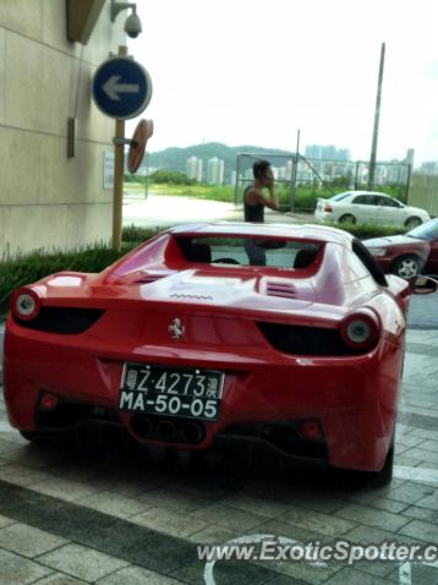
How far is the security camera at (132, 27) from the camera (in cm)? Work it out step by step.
Edge pixels: (132, 11), (132, 38)
Actual size ≈ 36.7 cm
Apparent size = 38 − 11 = 27 px
Focal length ≈ 910 px
Depth = focal length × actual size ÷ apparent size = 910 × 36.7 ÷ 27 = 1236.9 cm
